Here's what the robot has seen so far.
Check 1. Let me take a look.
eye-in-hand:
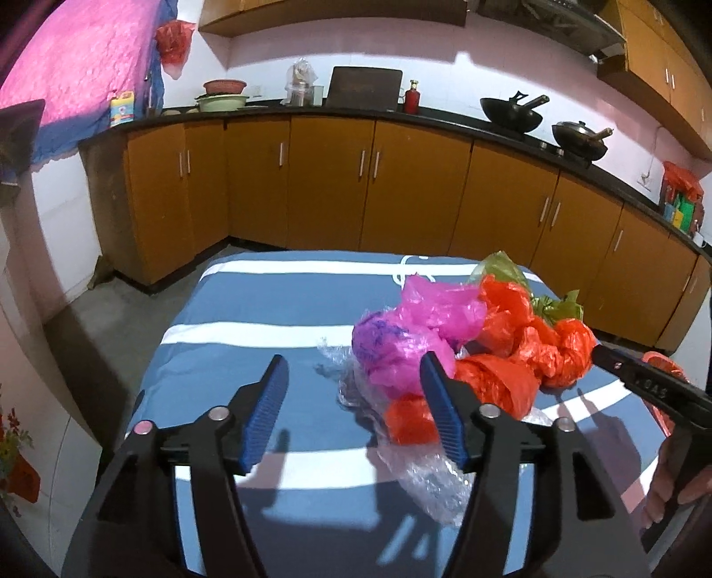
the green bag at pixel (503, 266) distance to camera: 30.8 centimetres
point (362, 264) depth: 38.9 centimetres
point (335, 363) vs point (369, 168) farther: point (369, 168)
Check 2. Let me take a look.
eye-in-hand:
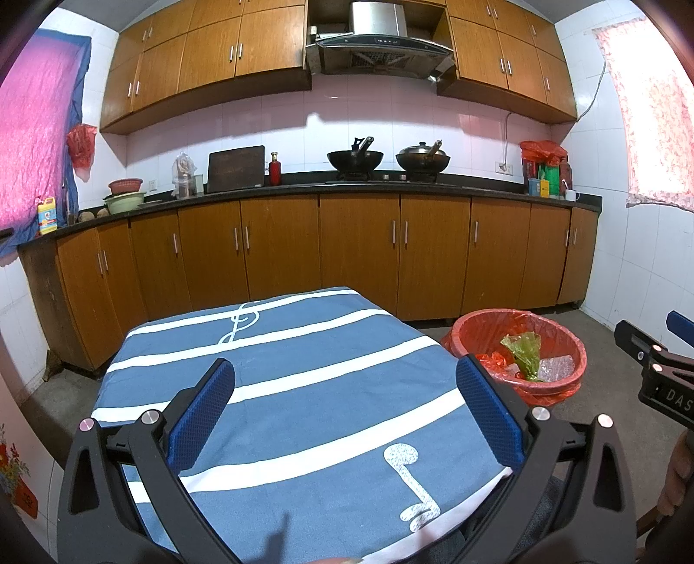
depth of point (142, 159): 152.1 centimetres
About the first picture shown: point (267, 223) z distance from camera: 128.9 centimetres
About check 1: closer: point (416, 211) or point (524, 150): point (524, 150)
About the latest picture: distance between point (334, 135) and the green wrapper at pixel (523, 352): 165.2 centimetres
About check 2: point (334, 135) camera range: 157.3 centimetres
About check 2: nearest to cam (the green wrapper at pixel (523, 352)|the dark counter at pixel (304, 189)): the green wrapper
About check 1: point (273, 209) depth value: 124.0 centimetres
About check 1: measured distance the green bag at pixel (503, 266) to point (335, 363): 23.4 centimetres
